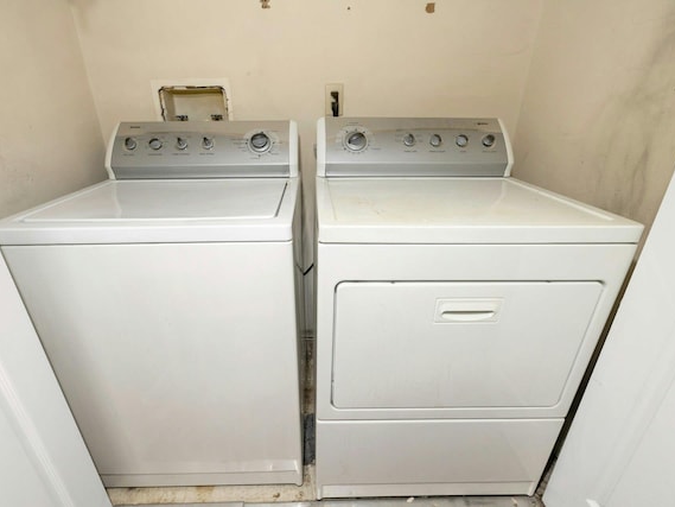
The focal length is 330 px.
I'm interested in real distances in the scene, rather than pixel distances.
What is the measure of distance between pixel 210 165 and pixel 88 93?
2.27 ft

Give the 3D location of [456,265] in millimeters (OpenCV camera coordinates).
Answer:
(265, 26, 757)

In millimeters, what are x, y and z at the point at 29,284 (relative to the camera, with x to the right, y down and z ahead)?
(-714, 71, 725)

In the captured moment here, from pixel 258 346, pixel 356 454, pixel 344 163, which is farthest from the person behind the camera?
pixel 344 163

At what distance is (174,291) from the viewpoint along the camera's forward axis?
762mm

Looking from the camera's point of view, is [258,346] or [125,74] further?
[125,74]

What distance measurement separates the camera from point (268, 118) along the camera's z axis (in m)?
1.44

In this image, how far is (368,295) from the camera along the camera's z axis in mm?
782

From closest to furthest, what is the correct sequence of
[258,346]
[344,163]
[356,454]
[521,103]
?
[258,346], [356,454], [344,163], [521,103]

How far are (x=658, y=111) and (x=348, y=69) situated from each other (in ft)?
3.35

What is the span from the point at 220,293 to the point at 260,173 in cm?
58

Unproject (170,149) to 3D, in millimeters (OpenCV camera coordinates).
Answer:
(-616, -384, 1179)

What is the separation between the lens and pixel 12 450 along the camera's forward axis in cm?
64

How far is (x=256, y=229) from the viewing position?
2.34 ft

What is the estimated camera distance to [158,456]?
1.02m

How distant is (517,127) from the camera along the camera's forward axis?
1545 millimetres

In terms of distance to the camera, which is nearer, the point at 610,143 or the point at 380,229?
the point at 380,229

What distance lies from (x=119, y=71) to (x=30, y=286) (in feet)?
3.43

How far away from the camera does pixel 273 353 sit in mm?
858

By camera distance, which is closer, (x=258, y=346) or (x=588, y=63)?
(x=258, y=346)

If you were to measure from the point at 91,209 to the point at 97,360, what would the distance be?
1.29ft

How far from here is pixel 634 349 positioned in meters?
0.78

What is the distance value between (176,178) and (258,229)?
67 centimetres
